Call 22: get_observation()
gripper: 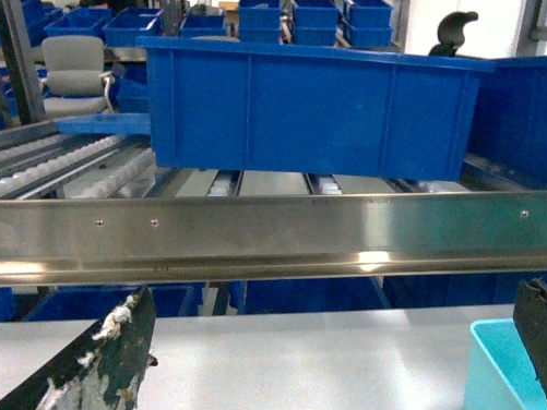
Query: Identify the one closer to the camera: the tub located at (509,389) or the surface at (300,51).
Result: The tub located at (509,389).
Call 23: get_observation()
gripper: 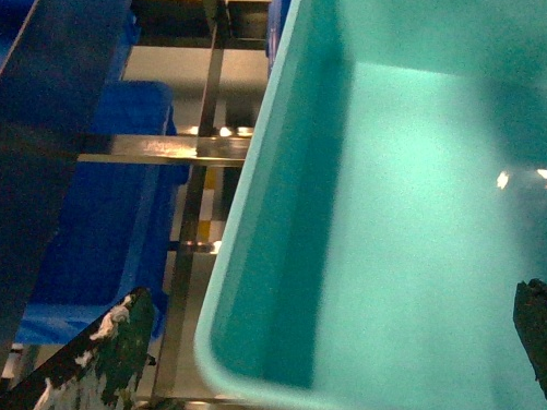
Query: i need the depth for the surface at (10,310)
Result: 24.8 cm.
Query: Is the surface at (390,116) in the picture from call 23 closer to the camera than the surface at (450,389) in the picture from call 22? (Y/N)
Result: Y.
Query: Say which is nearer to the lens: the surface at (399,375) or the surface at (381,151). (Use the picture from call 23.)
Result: The surface at (399,375).
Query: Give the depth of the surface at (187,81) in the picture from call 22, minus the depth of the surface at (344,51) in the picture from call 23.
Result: 29.4 cm.
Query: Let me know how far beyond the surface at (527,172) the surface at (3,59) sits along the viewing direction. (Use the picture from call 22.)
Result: 48.8 cm.
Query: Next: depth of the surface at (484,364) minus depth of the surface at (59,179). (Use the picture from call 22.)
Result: -44.9 cm.
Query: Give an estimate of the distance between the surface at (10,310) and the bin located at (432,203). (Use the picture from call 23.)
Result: 24.0 cm.
